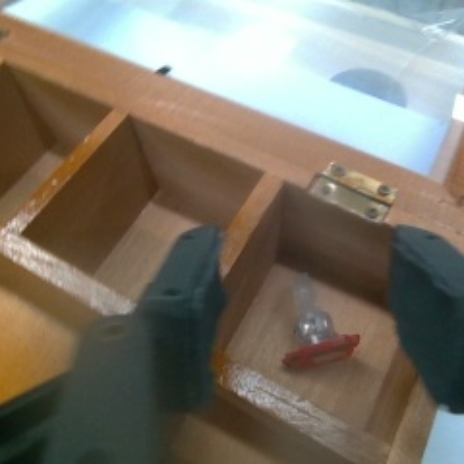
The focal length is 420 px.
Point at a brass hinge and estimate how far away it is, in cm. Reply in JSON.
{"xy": [341, 186], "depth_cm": 13.6}
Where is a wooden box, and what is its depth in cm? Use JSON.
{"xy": [47, 159], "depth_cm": 20.2}
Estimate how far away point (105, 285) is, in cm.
17.0
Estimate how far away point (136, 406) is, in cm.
5.0
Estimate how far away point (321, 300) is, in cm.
16.5
